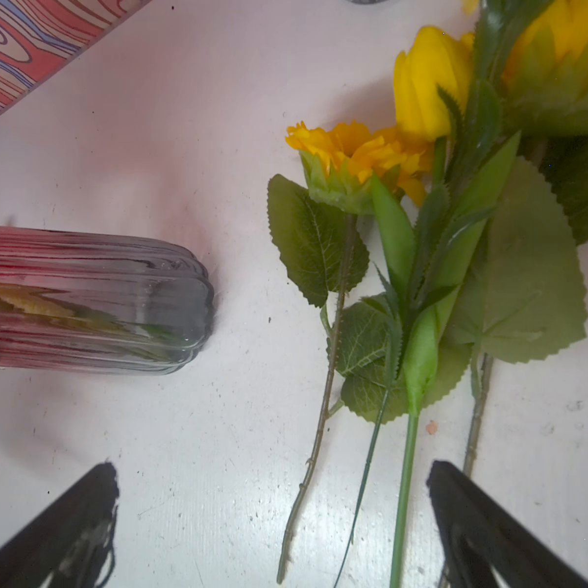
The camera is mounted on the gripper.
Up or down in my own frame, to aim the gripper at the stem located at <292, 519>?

Down

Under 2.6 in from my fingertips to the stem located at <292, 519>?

No

